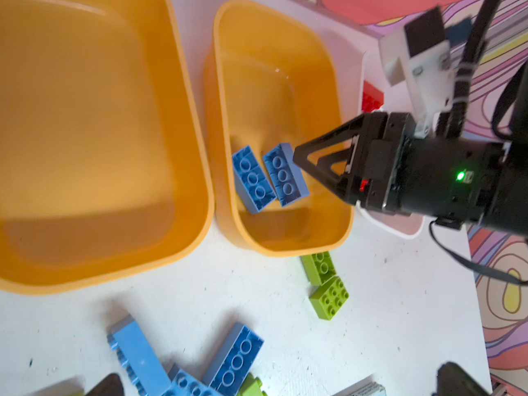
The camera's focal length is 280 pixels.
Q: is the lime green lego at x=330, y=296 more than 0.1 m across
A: Nope
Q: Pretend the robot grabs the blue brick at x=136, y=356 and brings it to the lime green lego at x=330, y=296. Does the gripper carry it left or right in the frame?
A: right
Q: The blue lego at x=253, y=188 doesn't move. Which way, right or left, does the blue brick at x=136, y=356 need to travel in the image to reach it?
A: right
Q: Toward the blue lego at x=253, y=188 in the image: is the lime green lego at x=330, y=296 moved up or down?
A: up
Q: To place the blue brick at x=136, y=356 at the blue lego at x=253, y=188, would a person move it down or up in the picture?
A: up
